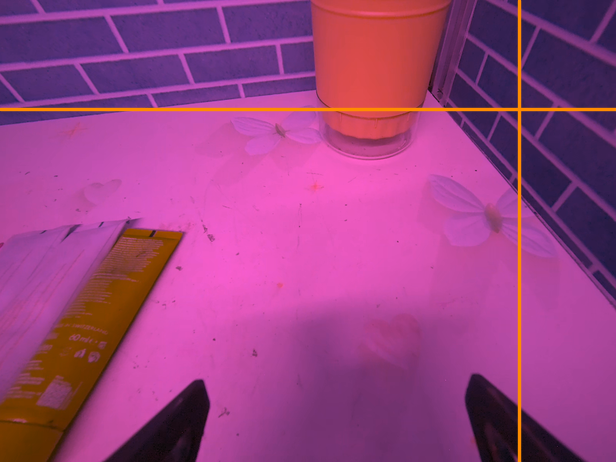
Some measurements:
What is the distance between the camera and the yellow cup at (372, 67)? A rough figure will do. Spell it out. Twenty-one centimetres
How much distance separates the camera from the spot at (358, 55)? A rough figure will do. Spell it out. Twenty-one centimetres
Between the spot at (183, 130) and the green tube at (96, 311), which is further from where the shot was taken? The spot at (183, 130)
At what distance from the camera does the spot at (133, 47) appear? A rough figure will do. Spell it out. Thirty-four centimetres
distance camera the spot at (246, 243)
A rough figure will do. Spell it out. Twenty-two centimetres
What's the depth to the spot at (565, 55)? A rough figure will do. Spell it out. Twenty-three centimetres
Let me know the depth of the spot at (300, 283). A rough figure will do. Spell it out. Nineteen centimetres
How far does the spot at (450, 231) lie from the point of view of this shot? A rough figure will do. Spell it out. Twenty-one centimetres
